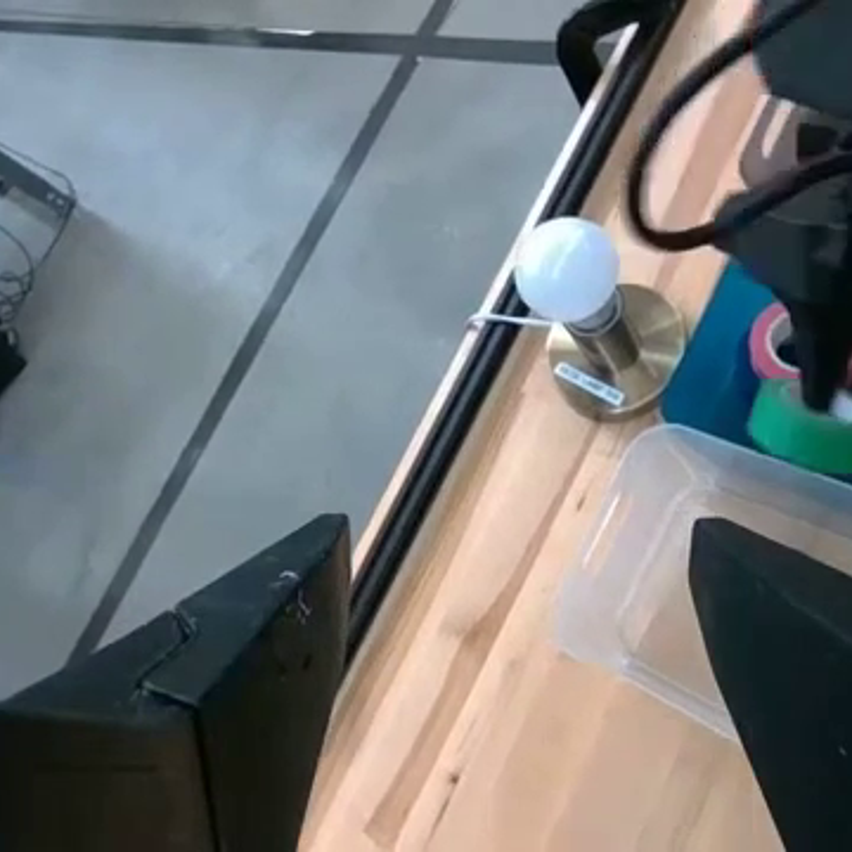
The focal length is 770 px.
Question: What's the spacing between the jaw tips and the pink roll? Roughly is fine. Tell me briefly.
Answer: That's about 384 millimetres.

